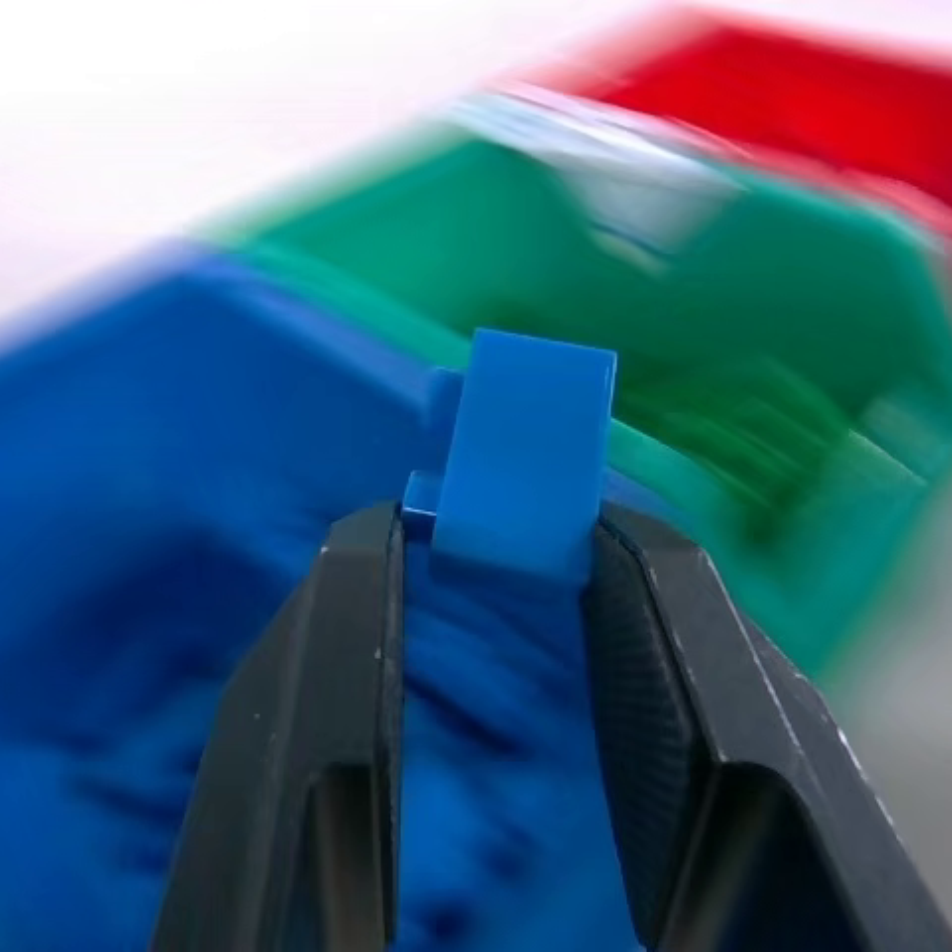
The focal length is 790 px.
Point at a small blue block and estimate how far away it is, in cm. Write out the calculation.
Pixel: (524, 455)
Edge pixels: (454, 437), (606, 472)
Size in pixels = √((606 − 454)² + (472 − 437)²) = 156 px
Real size ≈ 1.8 cm
Distance from the camera = focal length × real size ÷ size in pixels = 790 × 1.8 ÷ 156 = 9.1 cm
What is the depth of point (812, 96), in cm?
30.5
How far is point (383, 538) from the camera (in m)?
0.082
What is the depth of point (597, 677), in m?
0.081
